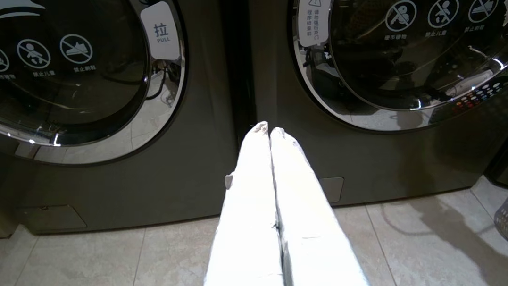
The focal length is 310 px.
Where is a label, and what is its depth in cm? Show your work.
Position in the image: (155, 15)
Edges: (153, 4), (168, 59)
Apparent size = √((168 - 153)² + (59 - 4)²) = 57 px
Real size ≈ 9.4 cm
Distance from the camera = focal length · real size / apparent size = 310 · 9.4 / 57 = 51.1 cm
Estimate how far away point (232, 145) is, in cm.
75.7
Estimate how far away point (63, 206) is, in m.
0.84
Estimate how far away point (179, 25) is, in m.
0.54
